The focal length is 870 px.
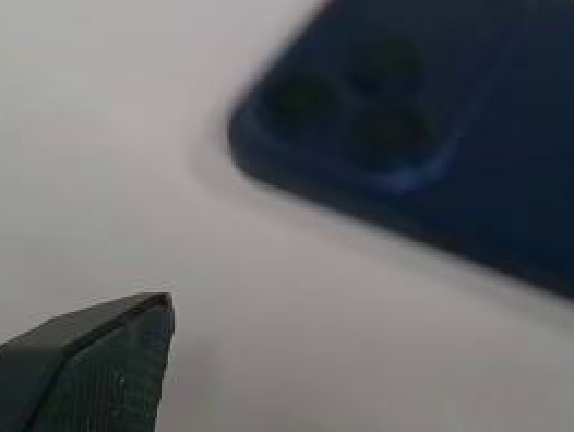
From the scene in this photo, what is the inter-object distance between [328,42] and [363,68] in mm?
11

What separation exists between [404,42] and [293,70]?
0.02m

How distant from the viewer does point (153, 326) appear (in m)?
0.10

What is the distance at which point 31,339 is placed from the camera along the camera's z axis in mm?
83

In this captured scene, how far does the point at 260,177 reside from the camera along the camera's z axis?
0.17m

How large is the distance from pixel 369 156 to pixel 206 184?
34 mm

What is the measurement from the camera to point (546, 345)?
0.14 metres

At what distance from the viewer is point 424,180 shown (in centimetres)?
15.4

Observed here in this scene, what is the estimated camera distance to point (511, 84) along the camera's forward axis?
0.17m

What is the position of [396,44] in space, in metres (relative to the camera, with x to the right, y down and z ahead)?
(0.023, -0.036, 0.178)

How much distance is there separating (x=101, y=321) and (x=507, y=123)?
3.89 inches

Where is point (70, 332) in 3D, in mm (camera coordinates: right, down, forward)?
(-20, 11, 83)

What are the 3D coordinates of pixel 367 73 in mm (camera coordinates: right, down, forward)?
(17, -29, 173)

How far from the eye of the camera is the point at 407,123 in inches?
6.44

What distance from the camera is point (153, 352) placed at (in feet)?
0.33

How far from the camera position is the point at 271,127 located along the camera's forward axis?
164 mm
